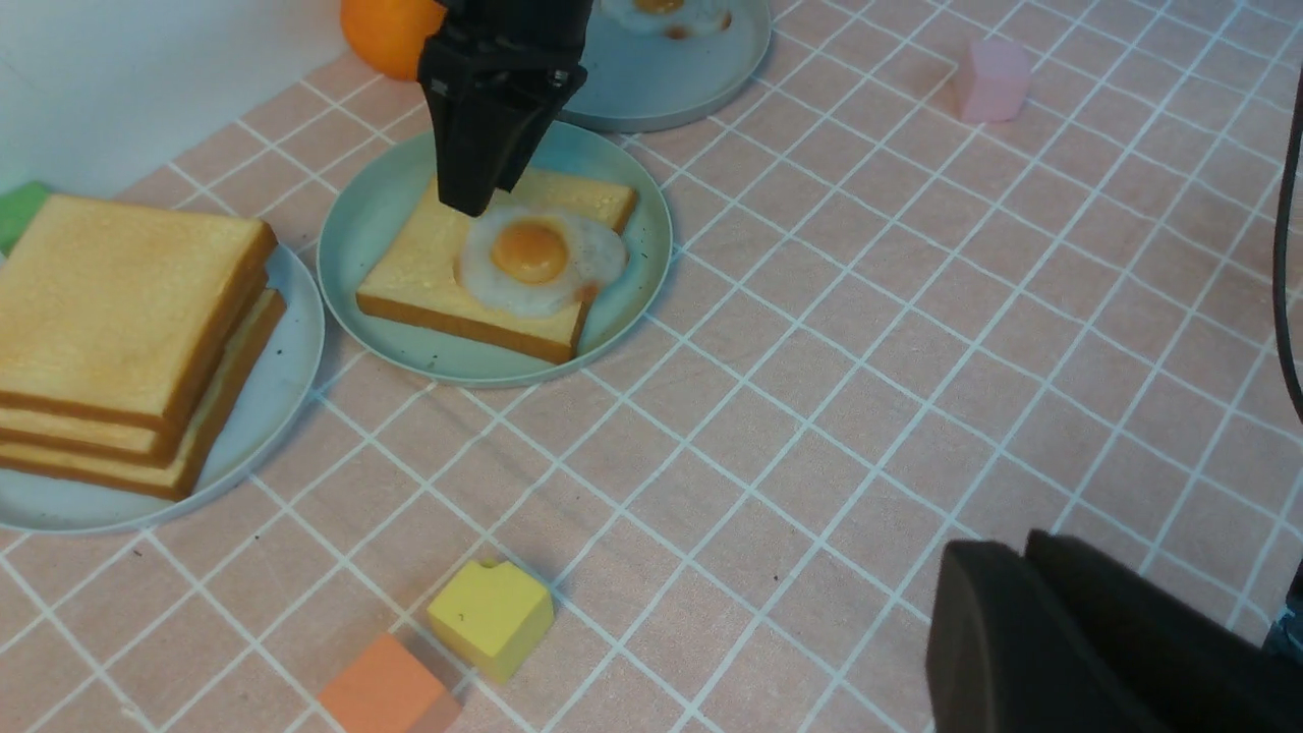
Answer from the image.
Suppose you trimmed away the left half of the picture. Would most of the orange cube seen at (387, 698) remain?

No

Supposing the image were spun a quarter turn four times, would the orange yolk seen at (531, 256) lie to the right or left of the pink cube seen at (993, 77)?

Left

From which side should air be blown at the pale plate seen at (47, 505) to move it toward the photo's middle, left or right?

Left

Looking at a transparency of this image from the side where it reads correctly, is the pale plate seen at (47, 505) to the right or left?

Left

A card covers exactly one half of the image, right or left. Which half must it be if the orange cube seen at (387, 698) is hidden?

Left

If the camera image were flipped horizontally, on which side of the pink cube seen at (993, 77) would the orange yolk seen at (531, 256) appear, right or left?

Right

